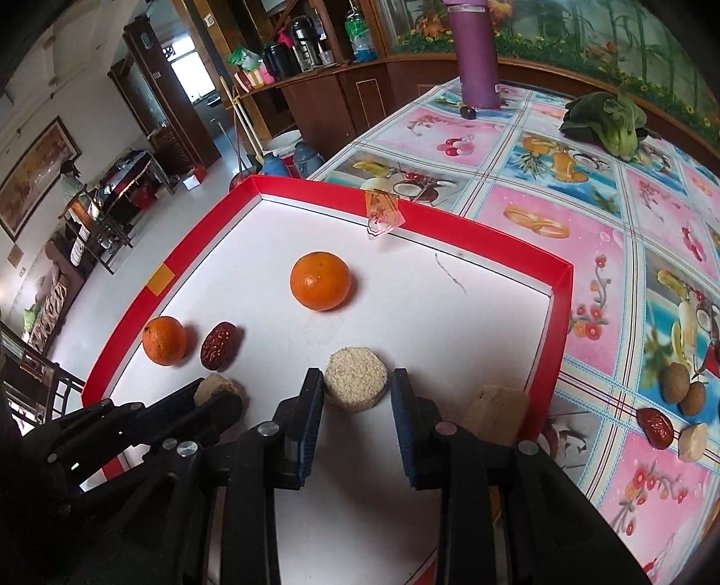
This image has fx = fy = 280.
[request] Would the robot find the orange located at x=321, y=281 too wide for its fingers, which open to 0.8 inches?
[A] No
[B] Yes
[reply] [B] Yes
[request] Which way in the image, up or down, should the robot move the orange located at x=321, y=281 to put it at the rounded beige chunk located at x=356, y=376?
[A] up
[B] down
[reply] [B] down
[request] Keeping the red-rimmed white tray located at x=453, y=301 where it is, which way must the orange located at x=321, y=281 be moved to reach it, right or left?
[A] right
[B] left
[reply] [A] right
